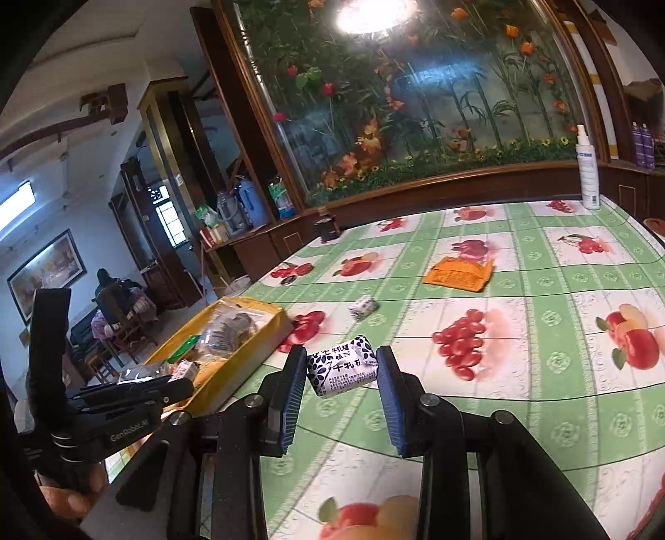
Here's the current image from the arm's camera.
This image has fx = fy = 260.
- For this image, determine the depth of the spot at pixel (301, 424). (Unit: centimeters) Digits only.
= 20.4
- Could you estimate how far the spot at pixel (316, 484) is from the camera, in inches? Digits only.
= 5.8
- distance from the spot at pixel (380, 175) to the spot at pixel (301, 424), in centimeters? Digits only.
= 130.9
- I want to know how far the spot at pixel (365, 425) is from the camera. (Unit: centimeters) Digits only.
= 18.3
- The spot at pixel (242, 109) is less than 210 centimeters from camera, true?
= yes
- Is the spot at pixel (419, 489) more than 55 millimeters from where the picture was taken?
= yes
